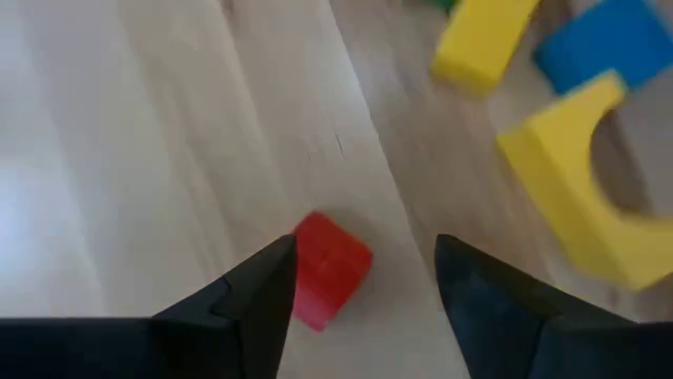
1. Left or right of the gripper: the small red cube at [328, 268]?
Left.
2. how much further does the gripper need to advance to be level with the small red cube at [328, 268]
1.1 centimeters.
